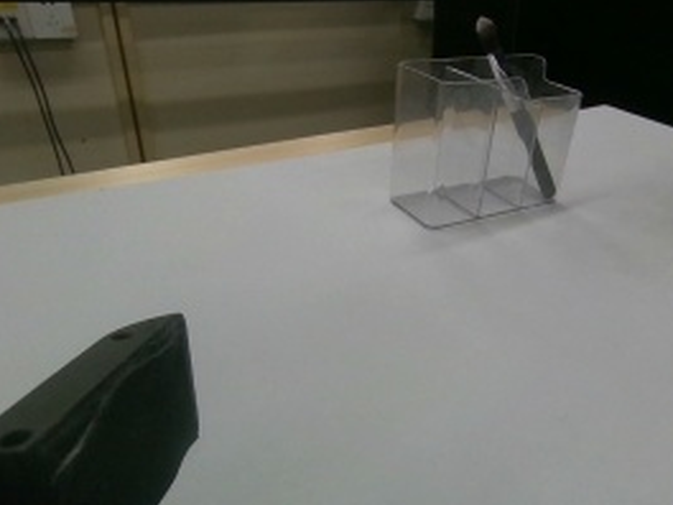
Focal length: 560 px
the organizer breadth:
5.2 inches
